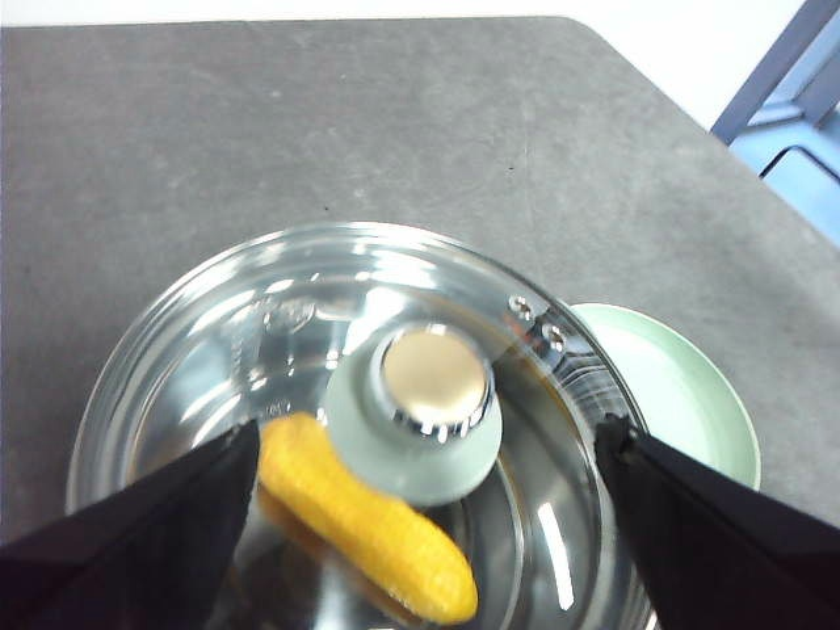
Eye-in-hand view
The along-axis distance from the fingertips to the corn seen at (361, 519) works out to 11.4 centimetres.
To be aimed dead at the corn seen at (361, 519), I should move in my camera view down.
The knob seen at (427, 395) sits 20.5 centimetres from the camera.
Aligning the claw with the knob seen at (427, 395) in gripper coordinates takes 0.1 centimetres left and 2.6 centimetres down.
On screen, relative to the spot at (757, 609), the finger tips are higher.
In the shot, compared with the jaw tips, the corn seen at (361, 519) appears lower.
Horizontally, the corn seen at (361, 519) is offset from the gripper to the left.
